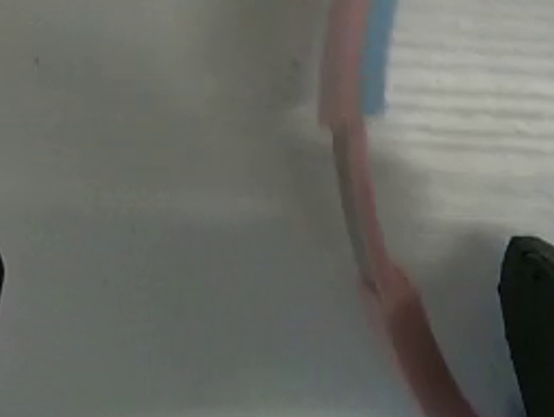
- Less than 3 inches from the camera: is that where the pink headband located at (348, 59) is? (Y/N)
- N
- What distance separates point (78, 153) from the camera?
- Estimated at 6.5 inches.
- What depth does the camera see point (226, 293) at?
- Estimated at 6.9 inches.
- How far into the scene is point (290, 338), counting from the camera?
- About 7.0 inches from the camera.
